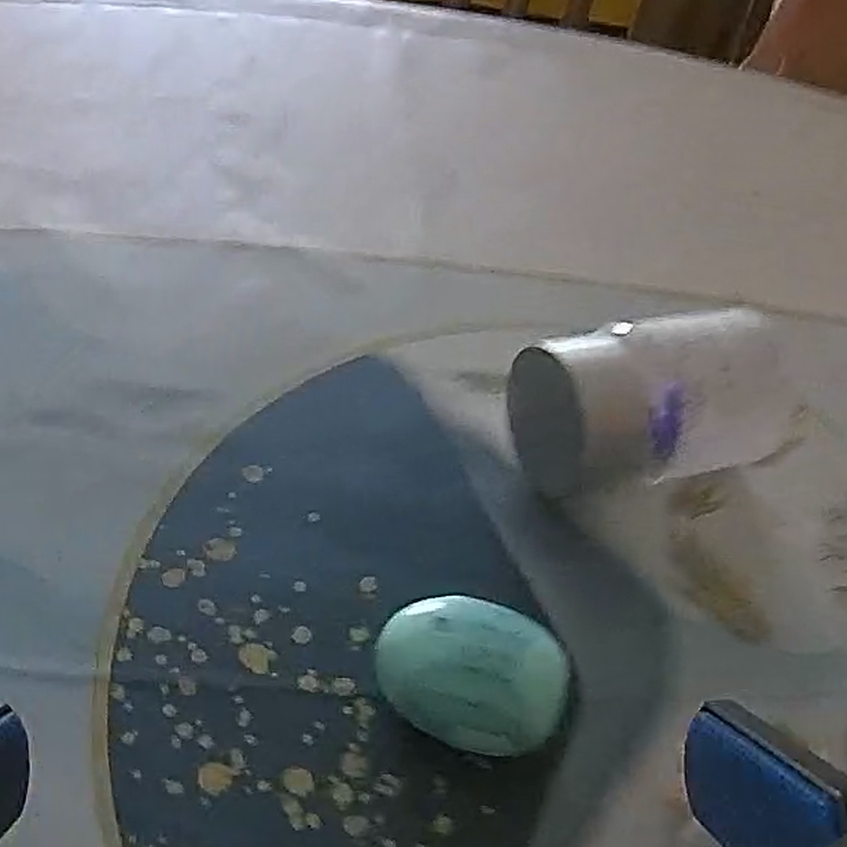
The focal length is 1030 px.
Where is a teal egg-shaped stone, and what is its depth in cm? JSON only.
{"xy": [474, 674], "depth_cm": 19.8}
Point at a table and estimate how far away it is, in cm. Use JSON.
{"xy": [96, 102], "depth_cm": 34.4}
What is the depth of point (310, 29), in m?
0.401
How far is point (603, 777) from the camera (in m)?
0.209
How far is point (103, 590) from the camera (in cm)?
22.0
